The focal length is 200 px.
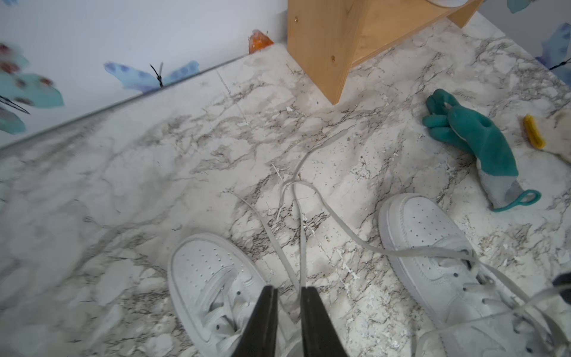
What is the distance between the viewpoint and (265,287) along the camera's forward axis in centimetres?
9.1

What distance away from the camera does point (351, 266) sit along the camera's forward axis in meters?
0.273

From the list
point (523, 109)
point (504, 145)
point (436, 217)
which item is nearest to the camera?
point (436, 217)

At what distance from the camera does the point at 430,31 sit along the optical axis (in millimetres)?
429

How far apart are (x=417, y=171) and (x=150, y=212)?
412mm

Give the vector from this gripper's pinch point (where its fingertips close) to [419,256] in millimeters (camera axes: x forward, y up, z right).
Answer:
(132, -29, 149)

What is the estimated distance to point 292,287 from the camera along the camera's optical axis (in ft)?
0.859

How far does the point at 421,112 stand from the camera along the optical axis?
1.183 feet

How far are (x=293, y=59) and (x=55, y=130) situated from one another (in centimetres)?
42.4

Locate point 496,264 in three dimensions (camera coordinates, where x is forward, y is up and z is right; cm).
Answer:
(28.0, -10.8, 29.3)

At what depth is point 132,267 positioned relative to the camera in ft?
0.864

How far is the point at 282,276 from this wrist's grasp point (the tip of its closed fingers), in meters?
0.184

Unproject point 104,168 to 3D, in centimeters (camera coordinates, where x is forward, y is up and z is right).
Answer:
(30.7, 2.0, -28.3)

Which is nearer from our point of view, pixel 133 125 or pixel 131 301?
pixel 131 301

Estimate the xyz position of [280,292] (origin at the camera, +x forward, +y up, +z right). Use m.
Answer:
(0.260, -0.135, -0.010)

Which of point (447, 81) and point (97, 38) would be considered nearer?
point (97, 38)

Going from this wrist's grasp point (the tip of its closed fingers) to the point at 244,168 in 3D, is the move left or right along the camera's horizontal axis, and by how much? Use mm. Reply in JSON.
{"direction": "left", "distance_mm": 68}

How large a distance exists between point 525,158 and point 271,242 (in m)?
0.443

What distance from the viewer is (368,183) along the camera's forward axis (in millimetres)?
313

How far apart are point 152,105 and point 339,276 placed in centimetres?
39.8

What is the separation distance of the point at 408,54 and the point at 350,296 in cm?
44.1

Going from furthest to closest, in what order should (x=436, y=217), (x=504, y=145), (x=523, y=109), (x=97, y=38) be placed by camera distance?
(x=523, y=109)
(x=504, y=145)
(x=97, y=38)
(x=436, y=217)

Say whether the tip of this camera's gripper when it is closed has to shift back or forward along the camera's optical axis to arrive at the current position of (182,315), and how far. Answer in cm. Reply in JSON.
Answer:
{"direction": "forward", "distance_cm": 10.1}

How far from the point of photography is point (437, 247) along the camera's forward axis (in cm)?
22.1

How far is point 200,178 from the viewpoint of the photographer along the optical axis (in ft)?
1.006

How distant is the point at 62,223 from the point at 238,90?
31.9cm

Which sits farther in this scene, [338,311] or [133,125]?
[133,125]
